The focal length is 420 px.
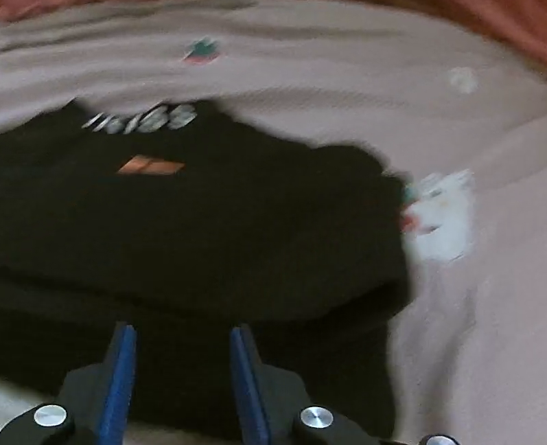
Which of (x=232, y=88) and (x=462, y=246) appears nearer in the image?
(x=462, y=246)

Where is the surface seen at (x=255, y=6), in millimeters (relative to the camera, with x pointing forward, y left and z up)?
(493, 12, 277)

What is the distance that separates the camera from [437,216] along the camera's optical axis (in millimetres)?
266

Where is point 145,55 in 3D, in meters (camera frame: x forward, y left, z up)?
(0.445, 0.141, 0.195)

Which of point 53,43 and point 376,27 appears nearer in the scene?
point 376,27

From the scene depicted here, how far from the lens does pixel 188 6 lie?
1.655ft

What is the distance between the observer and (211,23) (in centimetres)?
48.9

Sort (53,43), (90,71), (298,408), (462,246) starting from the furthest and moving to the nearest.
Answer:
(53,43) > (90,71) > (462,246) > (298,408)

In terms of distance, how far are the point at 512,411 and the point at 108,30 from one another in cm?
59.4

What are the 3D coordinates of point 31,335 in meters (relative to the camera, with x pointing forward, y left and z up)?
(0.160, 0.106, -0.051)

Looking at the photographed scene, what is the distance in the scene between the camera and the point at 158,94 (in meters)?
0.374

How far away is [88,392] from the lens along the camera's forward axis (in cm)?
8.2

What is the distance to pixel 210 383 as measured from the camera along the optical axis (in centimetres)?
15.1

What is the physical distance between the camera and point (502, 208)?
27.0cm

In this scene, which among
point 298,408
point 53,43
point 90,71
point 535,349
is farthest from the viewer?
point 53,43

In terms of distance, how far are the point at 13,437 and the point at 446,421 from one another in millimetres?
165

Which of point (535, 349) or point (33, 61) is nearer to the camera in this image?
point (535, 349)

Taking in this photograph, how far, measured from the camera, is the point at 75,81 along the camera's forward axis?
402 millimetres

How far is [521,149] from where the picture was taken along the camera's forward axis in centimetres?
31.6

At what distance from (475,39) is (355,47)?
0.531 feet

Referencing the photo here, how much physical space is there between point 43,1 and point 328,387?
634 mm

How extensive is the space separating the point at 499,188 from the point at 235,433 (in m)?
0.253

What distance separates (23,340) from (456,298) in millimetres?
223
